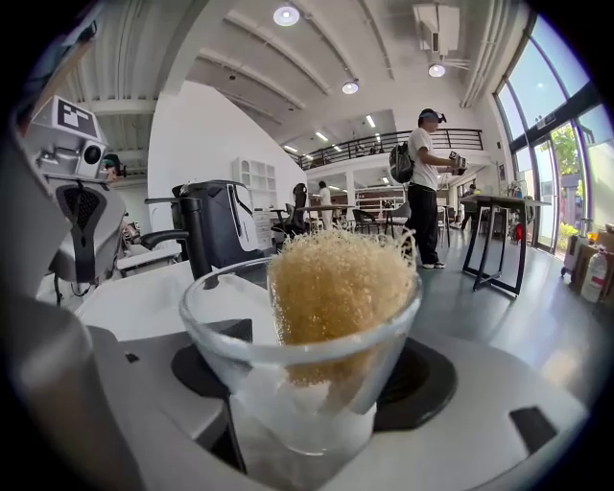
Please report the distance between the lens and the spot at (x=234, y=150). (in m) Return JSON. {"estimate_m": 2.43}
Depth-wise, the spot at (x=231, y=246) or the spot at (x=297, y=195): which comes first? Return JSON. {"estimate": "spot at (x=231, y=246)"}
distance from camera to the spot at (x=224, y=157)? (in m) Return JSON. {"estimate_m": 2.30}
